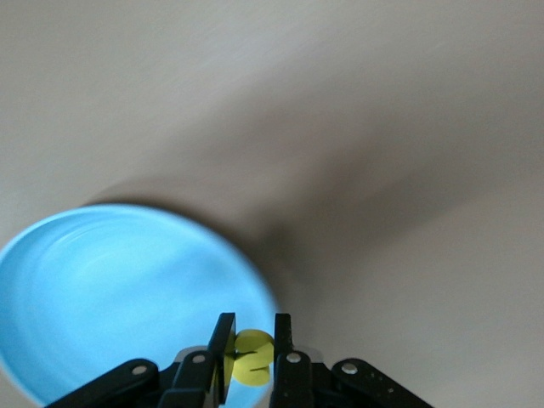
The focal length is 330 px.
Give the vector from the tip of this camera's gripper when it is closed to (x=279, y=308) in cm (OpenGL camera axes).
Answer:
(1.4, -1.2, -7.6)

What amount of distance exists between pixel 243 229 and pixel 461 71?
16.0 centimetres

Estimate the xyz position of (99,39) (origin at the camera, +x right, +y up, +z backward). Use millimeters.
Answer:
(-98, 93, -181)

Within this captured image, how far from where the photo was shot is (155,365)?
0.371 ft

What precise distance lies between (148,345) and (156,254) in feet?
0.260

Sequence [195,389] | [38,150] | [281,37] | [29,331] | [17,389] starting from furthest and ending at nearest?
1. [17,389]
2. [29,331]
3. [38,150]
4. [281,37]
5. [195,389]

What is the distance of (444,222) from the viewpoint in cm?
21.7

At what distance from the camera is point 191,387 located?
9.8 cm

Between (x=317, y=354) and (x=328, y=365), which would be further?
(x=328, y=365)

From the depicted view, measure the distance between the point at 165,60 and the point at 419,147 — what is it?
0.158 metres

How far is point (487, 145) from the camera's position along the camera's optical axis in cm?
20.0

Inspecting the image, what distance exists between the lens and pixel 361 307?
24.0 centimetres

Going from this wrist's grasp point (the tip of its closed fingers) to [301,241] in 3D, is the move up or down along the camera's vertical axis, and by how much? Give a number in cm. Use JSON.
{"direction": "up", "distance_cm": 3.9}

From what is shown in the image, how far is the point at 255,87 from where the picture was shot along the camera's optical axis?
18.9 centimetres

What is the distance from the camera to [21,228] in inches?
8.67

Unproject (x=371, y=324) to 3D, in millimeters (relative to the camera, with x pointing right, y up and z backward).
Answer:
(72, -87, -246)

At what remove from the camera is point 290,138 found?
0.654 ft

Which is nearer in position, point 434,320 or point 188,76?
point 188,76

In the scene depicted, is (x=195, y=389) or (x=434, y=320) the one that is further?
(x=434, y=320)

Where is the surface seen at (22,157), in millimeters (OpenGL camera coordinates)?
(-157, 31, -204)

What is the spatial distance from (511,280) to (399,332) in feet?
0.285

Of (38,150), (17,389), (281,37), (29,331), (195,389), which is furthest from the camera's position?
(17,389)

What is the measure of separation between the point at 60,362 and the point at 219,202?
0.178m

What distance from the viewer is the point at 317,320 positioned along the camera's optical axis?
9.61 inches

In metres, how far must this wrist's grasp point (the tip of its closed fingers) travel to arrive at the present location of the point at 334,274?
0.086

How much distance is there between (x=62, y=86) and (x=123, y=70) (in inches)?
1.49

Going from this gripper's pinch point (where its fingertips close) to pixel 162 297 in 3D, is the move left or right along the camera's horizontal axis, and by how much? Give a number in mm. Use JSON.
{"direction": "left", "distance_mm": 69}
